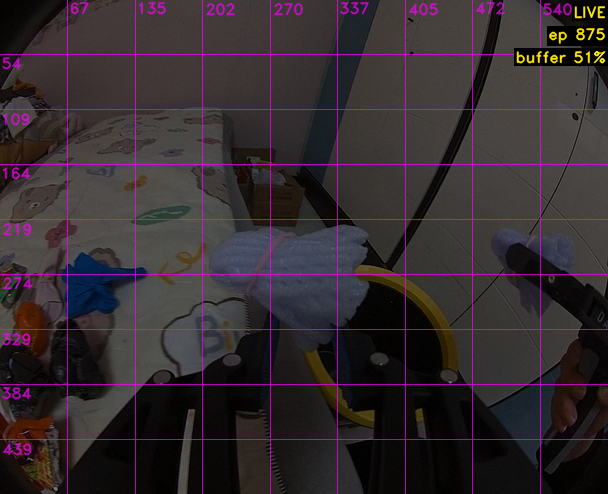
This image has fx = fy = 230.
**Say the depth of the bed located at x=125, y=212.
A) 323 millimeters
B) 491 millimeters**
A

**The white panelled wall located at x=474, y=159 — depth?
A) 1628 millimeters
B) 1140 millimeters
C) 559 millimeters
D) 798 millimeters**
C

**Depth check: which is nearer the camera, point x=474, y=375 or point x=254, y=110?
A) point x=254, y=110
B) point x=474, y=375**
B

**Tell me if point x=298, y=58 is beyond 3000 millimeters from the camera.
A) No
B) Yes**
A

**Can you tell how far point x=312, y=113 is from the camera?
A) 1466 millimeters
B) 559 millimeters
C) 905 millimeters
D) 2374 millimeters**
A

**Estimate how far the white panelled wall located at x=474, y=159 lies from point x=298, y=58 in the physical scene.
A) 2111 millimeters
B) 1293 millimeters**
B

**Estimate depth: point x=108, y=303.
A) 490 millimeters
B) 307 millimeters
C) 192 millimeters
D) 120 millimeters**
C

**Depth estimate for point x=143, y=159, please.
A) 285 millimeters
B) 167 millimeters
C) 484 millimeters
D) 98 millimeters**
C

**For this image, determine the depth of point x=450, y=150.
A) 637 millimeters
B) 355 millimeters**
A

